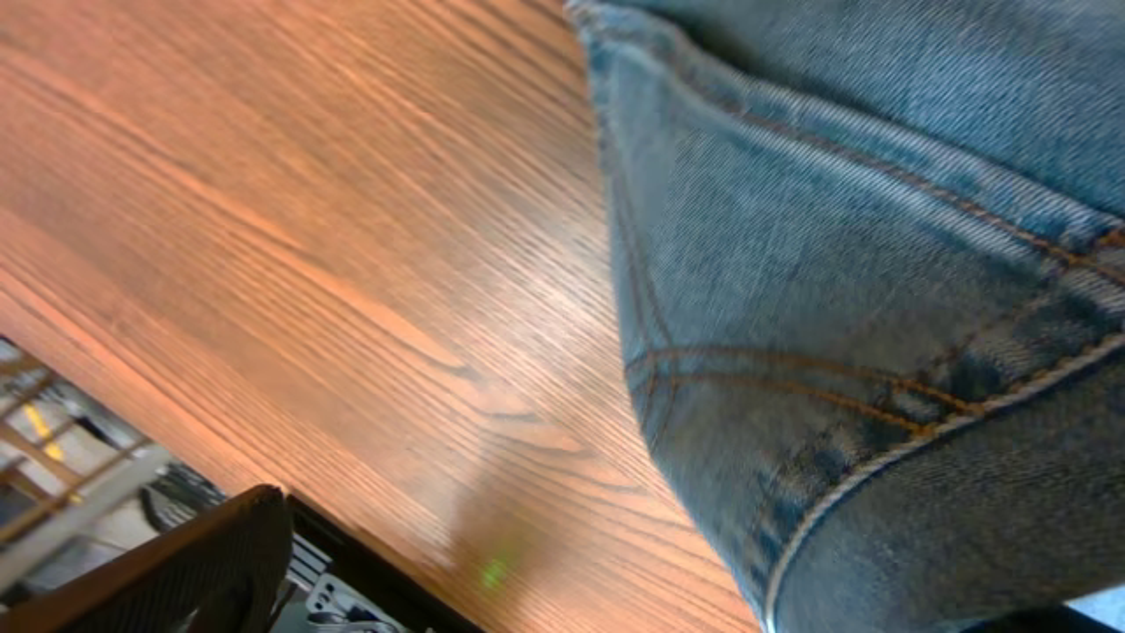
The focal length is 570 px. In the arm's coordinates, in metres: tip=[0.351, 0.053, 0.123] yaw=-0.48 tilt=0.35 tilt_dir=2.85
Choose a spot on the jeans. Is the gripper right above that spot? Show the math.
Jeans: at (865, 146)
Where the gripper would land: (674, 267)
Gap right in the image ≈ 0.047 m
Gap up in the image ≈ 0.040 m
Image right, in the arm's axes = (cos(yaw), sin(yaw)) = (cos(-0.48), sin(-0.48)) = (0.887, -0.462)
Image up, in the arm's axes = (-sin(yaw), cos(yaw)) = (0.462, 0.887)
Move = gap right * image right + gap up * image up = 0.047 * (0.887, -0.462) + 0.040 * (0.462, 0.887) = (0.060, 0.014) m
Target = tip + move = (0.351, 0.053) + (0.060, 0.014) = (0.411, 0.067) m
Length of the move = sqrt(0.060^2 + 0.014^2) = 0.062 m
Lined up (within 0.02 m)? 0.062 >= 0.02, so no
